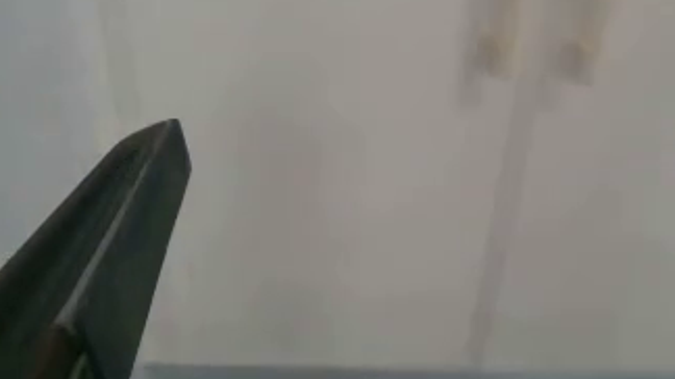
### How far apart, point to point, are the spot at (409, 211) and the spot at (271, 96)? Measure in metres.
0.200 m.

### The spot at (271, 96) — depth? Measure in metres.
0.665 m.

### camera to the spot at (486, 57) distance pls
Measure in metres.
0.638 m.

